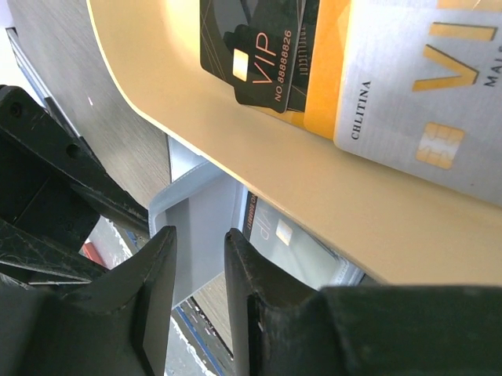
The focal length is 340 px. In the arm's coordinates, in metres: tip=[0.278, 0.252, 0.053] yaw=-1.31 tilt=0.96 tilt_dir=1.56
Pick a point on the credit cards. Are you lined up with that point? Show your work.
Credit cards: at (441, 86)
Where the gripper would land if lowered vertically: (251, 206)
Error right in the picture ~ 0.059 m
Error up in the picture ~ 0.077 m
Picture right, in the arm's axes = (cos(yaw), sin(yaw)) = (cos(-1.31), sin(-1.31)) = (0.258, -0.966)
Picture up, in the arm's axes = (-sin(yaw), cos(yaw)) = (0.966, 0.258)
Move = error right * picture right + error up * picture up = 0.059 * (0.258, -0.966) + 0.077 * (0.966, 0.258) = (0.090, -0.037) m
Target = tip + move = (0.278, 0.252) + (0.090, -0.037) = (0.368, 0.215) m
Length of the move = sqrt(0.090**2 + (-0.037)**2) = 0.097 m
Lined up (within 0.02 m)? 0.097 >= 0.02, so no
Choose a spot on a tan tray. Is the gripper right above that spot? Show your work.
Tan tray: at (190, 125)
Where the gripper would land if lowered vertically: (251, 206)
Error right in the picture ~ -0.013 m
Error up in the picture ~ 0.045 m
Picture right, in the arm's axes = (cos(yaw), sin(yaw)) = (cos(-1.31), sin(-1.31)) = (0.258, -0.966)
Picture up, in the arm's axes = (-sin(yaw), cos(yaw)) = (0.966, 0.258)
Move = error right * picture right + error up * picture up = -0.013 * (0.258, -0.966) + 0.045 * (0.966, 0.258) = (0.040, 0.024) m
Target = tip + move = (0.278, 0.252) + (0.040, 0.024) = (0.318, 0.276) m
Length of the move = sqrt(0.040**2 + 0.024**2) = 0.047 m
Lined up (within 0.02 m)? 0.047 >= 0.02, so no
